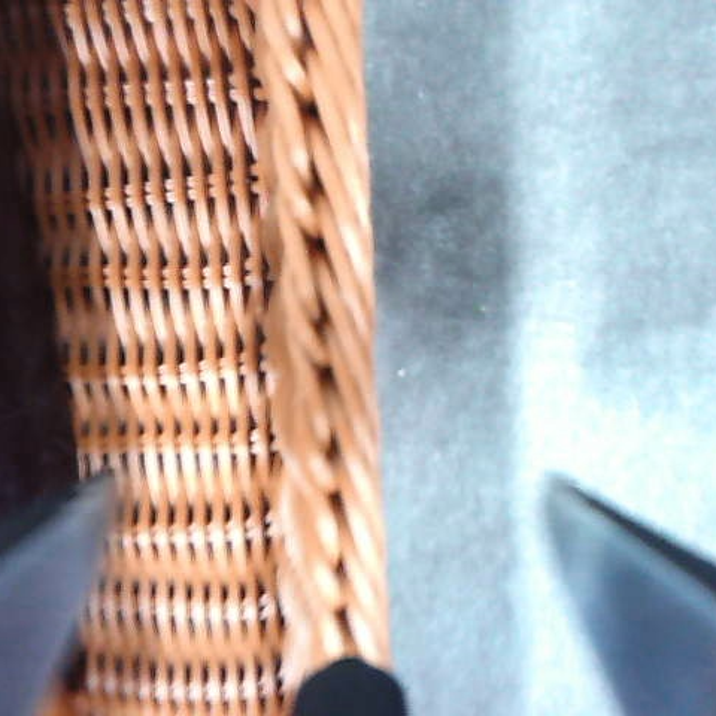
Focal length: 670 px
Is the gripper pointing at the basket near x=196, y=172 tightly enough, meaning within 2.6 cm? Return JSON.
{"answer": false}
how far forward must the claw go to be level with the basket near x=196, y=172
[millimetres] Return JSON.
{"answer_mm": 56}
